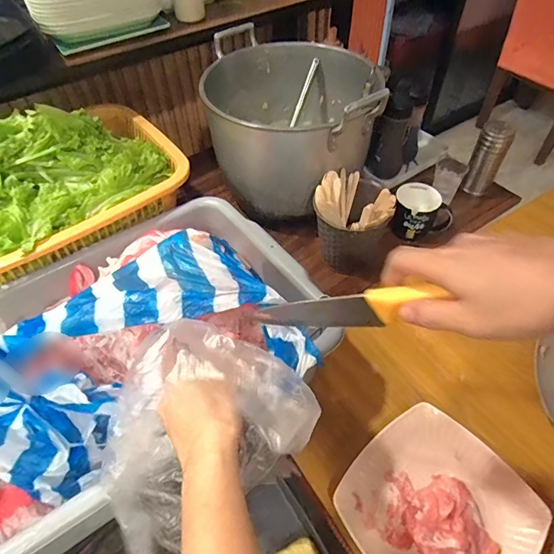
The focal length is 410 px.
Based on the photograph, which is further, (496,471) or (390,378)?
(390,378)

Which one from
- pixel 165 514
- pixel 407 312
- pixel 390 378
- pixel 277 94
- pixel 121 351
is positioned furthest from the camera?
pixel 277 94

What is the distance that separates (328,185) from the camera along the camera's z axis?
0.713 m

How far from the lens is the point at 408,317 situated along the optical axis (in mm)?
333

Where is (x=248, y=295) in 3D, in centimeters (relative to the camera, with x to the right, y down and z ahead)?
(-3.1, 2.0, 45.0)

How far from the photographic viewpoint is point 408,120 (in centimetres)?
89.0

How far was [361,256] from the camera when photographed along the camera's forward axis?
2.653 ft

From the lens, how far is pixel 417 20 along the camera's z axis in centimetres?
223.4

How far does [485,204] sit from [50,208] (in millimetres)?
850

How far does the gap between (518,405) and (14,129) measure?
863mm

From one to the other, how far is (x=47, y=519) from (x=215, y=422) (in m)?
0.211

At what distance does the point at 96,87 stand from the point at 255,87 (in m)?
0.467

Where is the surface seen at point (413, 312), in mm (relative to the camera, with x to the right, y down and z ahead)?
(108, 28, 329)

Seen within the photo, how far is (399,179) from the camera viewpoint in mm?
937

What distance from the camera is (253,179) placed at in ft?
2.516

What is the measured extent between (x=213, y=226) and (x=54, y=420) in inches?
14.84

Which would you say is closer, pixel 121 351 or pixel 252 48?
pixel 121 351

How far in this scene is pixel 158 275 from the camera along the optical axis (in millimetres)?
472

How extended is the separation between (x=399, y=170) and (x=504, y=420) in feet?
1.907

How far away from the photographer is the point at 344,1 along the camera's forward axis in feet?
3.374

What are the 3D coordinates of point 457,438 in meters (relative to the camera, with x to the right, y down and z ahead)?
(0.246, 0.220, 0.561)

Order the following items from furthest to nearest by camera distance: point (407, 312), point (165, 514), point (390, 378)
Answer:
point (390, 378) → point (165, 514) → point (407, 312)
